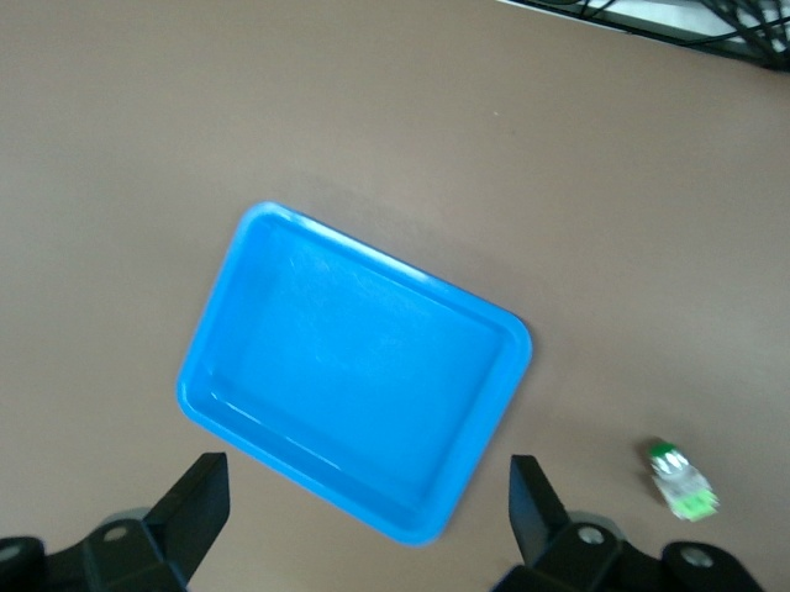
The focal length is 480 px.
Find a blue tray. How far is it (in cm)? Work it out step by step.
Location: (349, 369)
Endpoints: (208, 304), (487, 443)
Size in pixels = √((487 - 208)² + (443 - 304)²) = 312 px
Real size ≈ 33.4 cm
Depth = focal length · real size / size in pixels = 480 · 33.4 / 312 = 51.4 cm
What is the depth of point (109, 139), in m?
0.574
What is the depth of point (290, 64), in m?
0.522
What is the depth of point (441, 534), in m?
0.513
